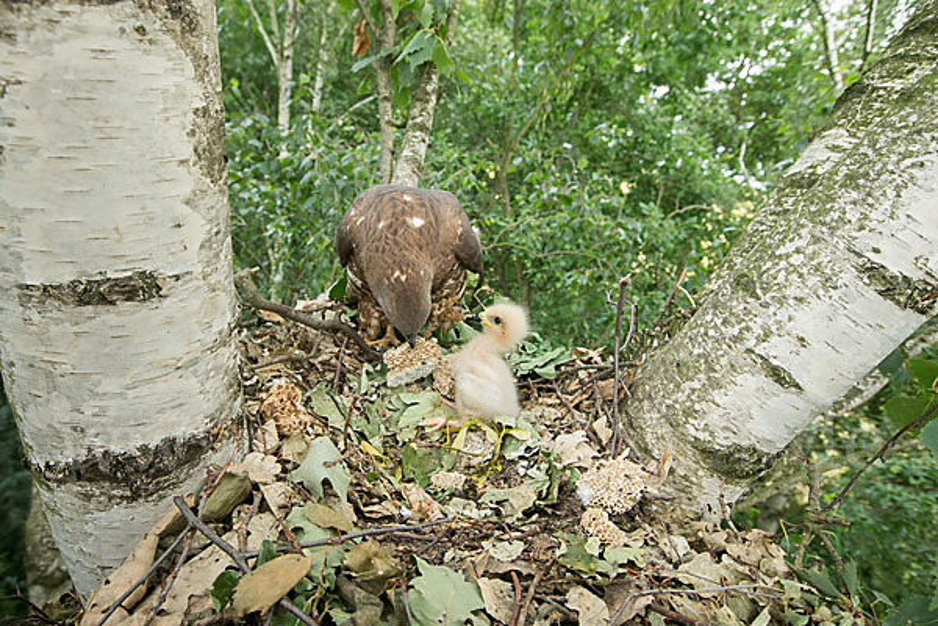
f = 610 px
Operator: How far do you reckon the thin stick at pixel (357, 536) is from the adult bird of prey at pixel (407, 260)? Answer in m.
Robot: About 0.605m
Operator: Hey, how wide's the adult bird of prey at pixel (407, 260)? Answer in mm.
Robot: About 274mm
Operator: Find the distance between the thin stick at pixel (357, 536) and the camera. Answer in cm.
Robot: About 61.7cm
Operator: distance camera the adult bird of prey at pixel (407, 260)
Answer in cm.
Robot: About 112.9cm
